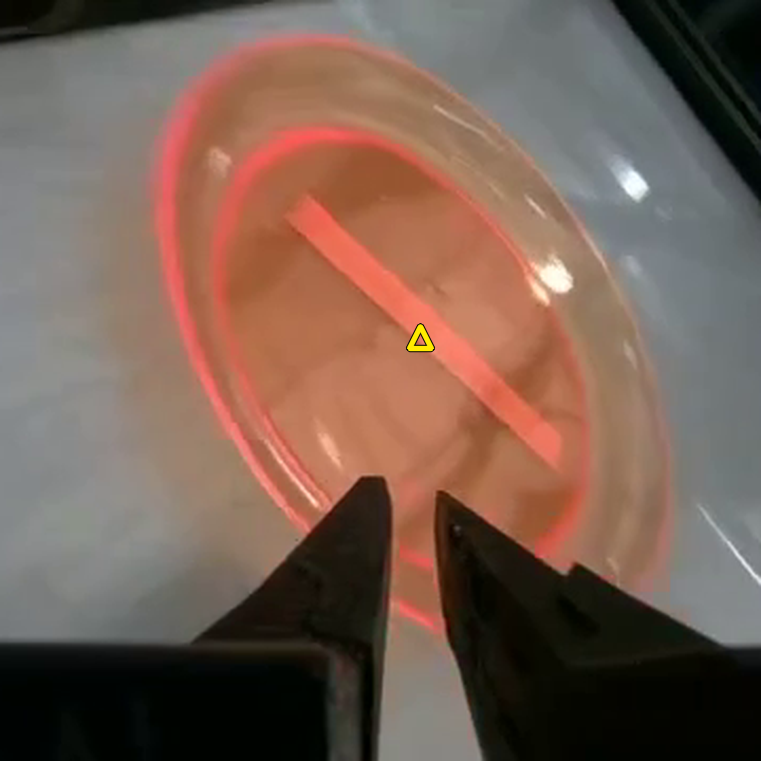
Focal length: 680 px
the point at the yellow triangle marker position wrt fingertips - 1 centimetre right / 0 centimetres up / 7 centimetres forward
